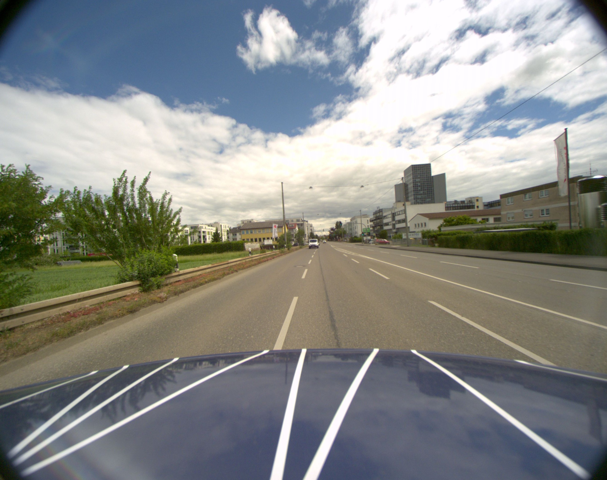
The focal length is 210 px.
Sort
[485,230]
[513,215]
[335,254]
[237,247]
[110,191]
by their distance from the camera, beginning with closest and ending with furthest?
[110,191] < [335,254] < [485,230] < [513,215] < [237,247]

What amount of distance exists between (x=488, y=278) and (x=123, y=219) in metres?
12.9

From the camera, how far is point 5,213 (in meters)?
3.22

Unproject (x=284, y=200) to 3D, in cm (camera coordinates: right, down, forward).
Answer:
(-304, -629, 3201)

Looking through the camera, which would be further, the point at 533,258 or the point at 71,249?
the point at 533,258

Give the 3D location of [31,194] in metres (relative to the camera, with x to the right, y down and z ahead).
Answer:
(-4.41, -0.77, 3.43)

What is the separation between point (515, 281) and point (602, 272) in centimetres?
392

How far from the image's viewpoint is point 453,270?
1022cm

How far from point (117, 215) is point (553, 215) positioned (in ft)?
163

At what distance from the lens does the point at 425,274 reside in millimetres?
9468

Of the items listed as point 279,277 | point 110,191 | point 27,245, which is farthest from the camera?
point 279,277

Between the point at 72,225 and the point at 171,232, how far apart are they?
2377 mm

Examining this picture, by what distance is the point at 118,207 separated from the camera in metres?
5.43

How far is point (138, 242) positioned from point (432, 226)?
62910 millimetres

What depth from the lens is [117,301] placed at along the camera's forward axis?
16.1ft

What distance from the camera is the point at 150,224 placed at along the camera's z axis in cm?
626

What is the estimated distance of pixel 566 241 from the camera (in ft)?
40.2

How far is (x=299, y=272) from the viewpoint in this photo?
448 inches

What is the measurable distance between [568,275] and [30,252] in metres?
15.9

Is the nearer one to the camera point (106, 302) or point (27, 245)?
point (27, 245)

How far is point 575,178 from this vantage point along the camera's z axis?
29.2 m

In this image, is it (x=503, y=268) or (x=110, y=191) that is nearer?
(x=110, y=191)

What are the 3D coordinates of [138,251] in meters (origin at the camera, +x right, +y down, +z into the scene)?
(-5.27, 0.28, 6.74)
